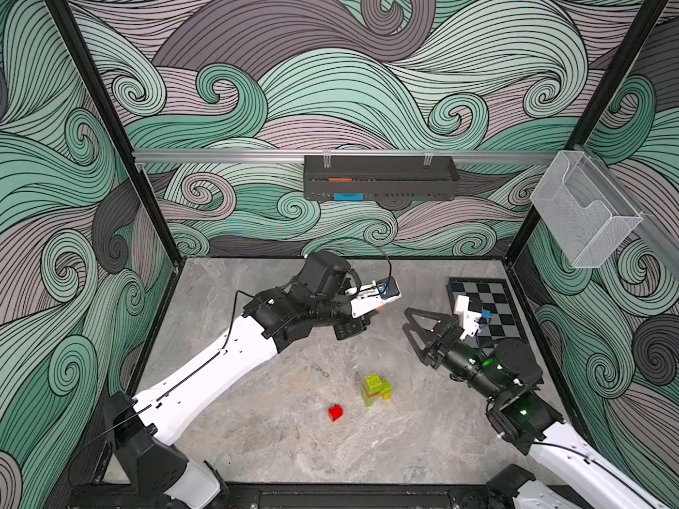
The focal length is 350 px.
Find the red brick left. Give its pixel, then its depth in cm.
(335, 412), 86.5 cm
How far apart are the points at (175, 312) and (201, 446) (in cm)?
43.3
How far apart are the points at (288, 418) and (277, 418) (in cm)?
2.9
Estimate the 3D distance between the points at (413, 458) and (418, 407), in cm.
12.6
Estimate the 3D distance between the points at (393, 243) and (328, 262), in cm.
78.2
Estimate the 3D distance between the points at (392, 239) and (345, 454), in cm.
71.4
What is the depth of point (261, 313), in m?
0.50
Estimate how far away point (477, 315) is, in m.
0.65
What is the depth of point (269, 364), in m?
0.98
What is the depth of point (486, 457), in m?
0.82
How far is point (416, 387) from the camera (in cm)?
93.0
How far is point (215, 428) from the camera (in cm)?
86.2
